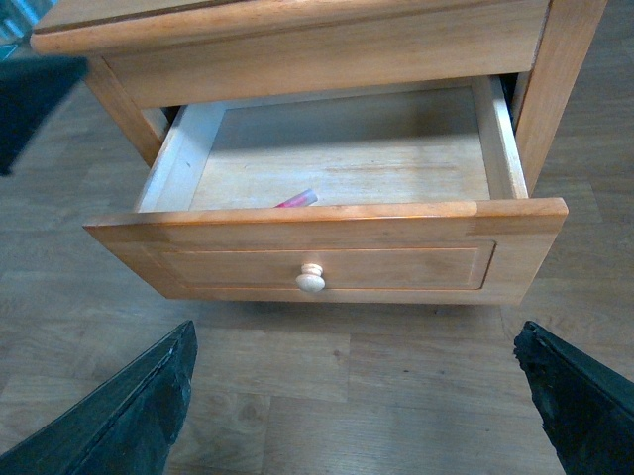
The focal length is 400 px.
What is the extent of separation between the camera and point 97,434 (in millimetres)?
62

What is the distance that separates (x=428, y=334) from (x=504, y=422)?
0.510ft

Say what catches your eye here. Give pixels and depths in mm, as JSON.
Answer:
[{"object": "plank floor", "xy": [397, 395], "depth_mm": 584}, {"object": "round wooden knob", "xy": [310, 280], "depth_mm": 342}, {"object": "open top drawer", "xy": [179, 157], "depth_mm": 437}]

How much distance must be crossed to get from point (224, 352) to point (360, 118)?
44.3 centimetres

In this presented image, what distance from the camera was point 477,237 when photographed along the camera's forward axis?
11.17 inches

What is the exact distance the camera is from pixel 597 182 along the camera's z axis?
707mm

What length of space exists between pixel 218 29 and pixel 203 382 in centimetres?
53.8

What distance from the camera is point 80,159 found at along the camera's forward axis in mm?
1043

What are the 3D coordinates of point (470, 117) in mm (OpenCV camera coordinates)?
(172, -142, 445)

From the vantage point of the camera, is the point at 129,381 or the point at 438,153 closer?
the point at 129,381

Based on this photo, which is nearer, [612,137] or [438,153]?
[438,153]

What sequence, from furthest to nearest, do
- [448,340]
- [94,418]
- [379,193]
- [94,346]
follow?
[94,346] → [448,340] → [379,193] → [94,418]

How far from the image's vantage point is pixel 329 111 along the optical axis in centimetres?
50.0

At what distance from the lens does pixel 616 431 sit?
0.231ft

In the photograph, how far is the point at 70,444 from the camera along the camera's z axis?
60mm

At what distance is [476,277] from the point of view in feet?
1.09

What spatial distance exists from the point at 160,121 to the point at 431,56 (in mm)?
287

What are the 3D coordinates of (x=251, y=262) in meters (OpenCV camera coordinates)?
(-0.060, 0.018, 0.352)
